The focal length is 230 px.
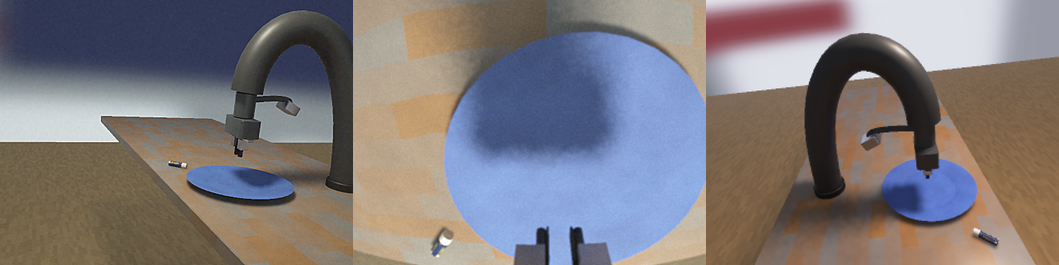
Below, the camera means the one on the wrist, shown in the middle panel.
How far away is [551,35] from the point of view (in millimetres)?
160

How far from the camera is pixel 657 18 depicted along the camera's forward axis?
0.479 feet

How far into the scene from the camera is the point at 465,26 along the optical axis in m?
0.16

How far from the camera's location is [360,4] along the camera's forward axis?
0.502 feet

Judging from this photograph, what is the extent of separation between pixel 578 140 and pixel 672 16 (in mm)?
129

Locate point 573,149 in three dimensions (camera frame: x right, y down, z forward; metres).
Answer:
(0.037, 0.014, 0.191)

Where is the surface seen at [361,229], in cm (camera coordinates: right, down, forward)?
(-26.1, 14.2, 27.5)

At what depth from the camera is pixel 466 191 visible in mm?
206

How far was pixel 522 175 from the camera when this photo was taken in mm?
205

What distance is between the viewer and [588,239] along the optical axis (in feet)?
0.76

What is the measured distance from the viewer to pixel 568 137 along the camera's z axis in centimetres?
18.7

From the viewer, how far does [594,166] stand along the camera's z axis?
196mm

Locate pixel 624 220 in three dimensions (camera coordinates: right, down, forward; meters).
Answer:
(0.100, 0.092, 0.220)
